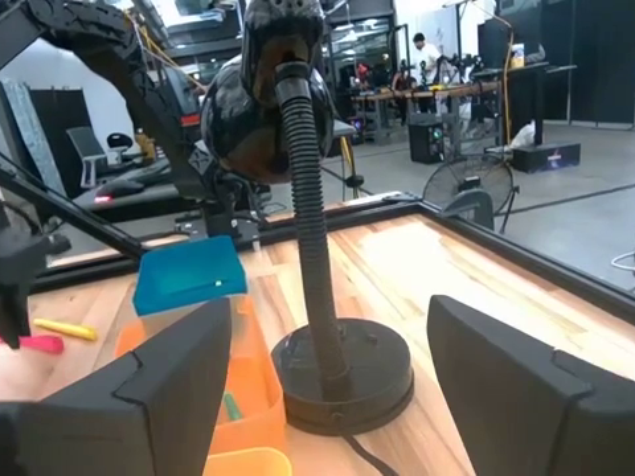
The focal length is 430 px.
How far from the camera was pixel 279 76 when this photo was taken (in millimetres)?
305

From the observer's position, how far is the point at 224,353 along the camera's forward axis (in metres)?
0.094

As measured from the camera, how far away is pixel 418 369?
395mm

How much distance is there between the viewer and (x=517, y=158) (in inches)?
163.03

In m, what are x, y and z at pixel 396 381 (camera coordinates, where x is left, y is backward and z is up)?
(-0.062, -0.345, -0.115)

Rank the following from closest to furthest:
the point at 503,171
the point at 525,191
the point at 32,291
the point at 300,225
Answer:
1. the point at 300,225
2. the point at 32,291
3. the point at 503,171
4. the point at 525,191

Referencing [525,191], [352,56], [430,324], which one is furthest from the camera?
[352,56]

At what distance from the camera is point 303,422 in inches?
13.19

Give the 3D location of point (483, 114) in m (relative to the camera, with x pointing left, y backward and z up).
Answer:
(-1.783, -4.735, 1.333)

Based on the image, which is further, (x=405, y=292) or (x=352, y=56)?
(x=352, y=56)

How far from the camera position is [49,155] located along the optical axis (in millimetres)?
4929

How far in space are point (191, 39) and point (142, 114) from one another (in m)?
4.168

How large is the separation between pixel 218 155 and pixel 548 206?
3.333 meters

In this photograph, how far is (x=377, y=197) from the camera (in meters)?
0.901

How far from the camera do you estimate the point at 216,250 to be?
629mm

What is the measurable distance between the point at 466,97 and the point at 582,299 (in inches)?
186.09

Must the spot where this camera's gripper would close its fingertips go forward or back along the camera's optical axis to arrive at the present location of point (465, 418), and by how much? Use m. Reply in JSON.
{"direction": "back", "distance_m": 0.020}

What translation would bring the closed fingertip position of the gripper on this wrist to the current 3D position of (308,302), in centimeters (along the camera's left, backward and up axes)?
(1.1, -20.4, -2.7)

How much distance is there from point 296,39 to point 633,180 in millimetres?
4000

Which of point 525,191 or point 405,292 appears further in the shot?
point 525,191

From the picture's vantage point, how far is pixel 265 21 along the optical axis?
0.920ft

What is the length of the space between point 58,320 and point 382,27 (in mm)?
5104

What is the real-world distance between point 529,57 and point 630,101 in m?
1.081

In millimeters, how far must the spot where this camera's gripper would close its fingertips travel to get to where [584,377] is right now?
56

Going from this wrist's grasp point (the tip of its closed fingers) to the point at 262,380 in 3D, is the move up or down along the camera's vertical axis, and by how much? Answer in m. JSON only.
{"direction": "down", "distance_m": 0.116}

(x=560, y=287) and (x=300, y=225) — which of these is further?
(x=560, y=287)

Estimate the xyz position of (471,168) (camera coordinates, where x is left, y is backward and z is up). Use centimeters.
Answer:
(-101.2, -289.4, 45.7)
